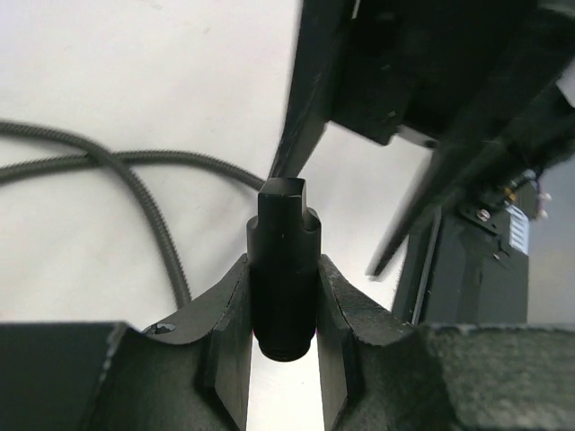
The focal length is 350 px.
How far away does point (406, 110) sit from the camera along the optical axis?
0.181 m

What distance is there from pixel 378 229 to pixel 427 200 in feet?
0.856

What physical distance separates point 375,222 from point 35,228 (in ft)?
1.093

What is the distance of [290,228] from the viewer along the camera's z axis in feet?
0.345

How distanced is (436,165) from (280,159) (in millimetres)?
66

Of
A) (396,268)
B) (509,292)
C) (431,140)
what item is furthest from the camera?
(509,292)

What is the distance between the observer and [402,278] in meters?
0.385

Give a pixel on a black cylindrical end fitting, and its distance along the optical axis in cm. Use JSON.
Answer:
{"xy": [285, 233], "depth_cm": 10.5}

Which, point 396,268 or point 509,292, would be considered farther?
point 509,292

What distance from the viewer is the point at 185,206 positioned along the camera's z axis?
1.124 ft

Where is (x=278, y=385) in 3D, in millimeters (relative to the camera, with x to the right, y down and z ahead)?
(-10, 140, 299)

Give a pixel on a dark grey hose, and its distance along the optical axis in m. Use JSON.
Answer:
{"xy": [135, 184], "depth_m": 0.321}

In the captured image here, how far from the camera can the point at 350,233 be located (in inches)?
15.31

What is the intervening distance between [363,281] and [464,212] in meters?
0.184

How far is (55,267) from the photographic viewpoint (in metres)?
0.285

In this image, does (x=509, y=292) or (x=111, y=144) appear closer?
(x=111, y=144)

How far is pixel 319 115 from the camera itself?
0.557 ft

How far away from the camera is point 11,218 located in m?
0.290

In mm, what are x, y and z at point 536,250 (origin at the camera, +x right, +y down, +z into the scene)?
(333, 40, 470)
